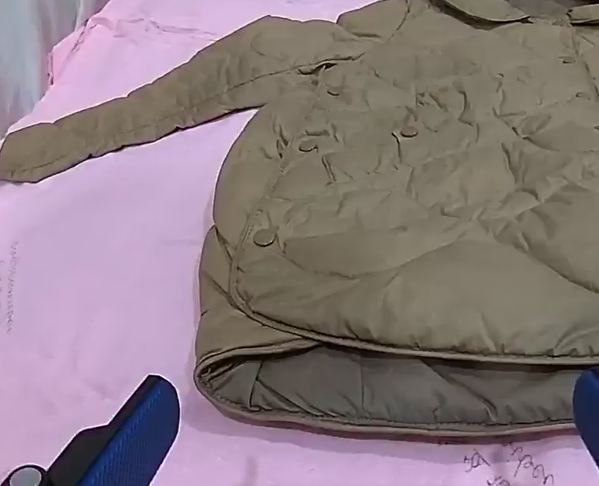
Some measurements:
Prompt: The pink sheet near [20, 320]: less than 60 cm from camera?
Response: Yes

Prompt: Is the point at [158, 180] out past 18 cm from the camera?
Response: Yes

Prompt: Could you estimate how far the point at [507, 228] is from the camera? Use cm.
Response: ~23.7 cm

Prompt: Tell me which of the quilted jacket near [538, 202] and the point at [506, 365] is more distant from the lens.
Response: The quilted jacket near [538, 202]

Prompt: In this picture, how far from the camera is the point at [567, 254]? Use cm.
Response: ~21.0 cm

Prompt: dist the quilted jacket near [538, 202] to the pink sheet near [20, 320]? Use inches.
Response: ~14.0 in

